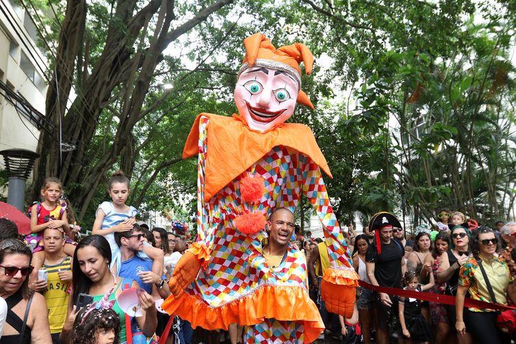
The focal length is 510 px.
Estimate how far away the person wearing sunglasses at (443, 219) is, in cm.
794.1
